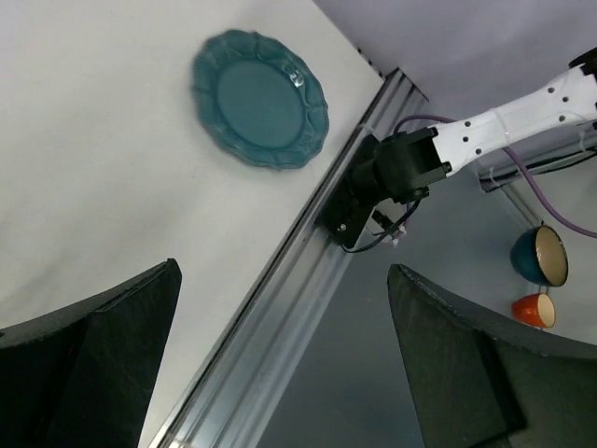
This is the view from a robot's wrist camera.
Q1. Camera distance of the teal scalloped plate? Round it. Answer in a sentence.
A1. The teal scalloped plate sits 51 cm from the camera.

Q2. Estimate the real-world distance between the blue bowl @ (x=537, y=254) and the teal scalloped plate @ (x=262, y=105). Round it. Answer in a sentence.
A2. The estimated distance from the teal scalloped plate @ (x=262, y=105) to the blue bowl @ (x=537, y=254) is 58 cm.

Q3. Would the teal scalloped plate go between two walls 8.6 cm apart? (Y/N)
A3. N

